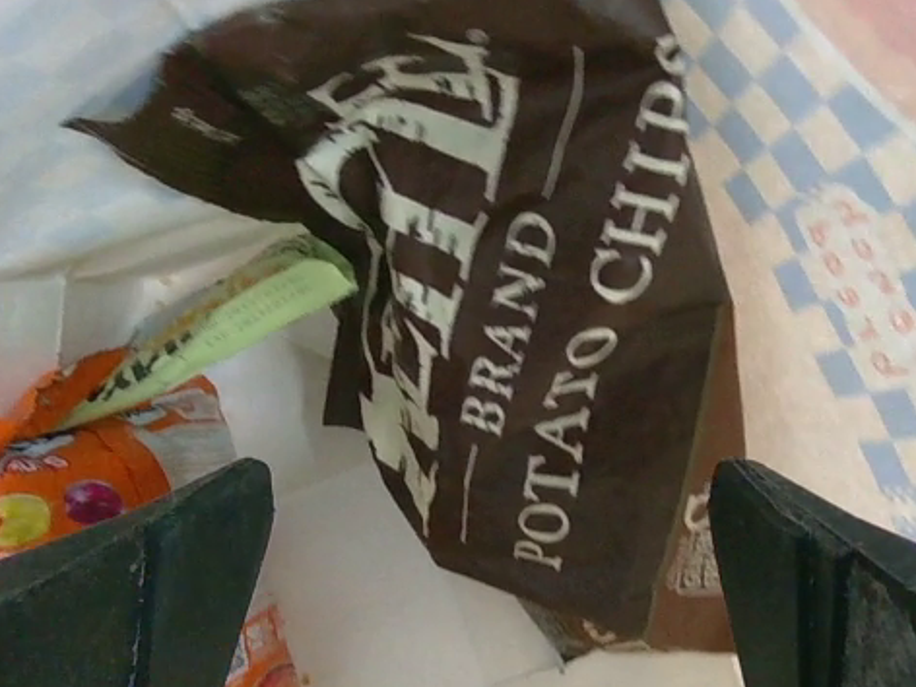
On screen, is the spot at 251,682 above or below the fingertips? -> below
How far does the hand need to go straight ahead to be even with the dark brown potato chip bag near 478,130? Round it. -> about 8 centimetres
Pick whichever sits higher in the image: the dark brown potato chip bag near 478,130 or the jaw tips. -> the dark brown potato chip bag near 478,130
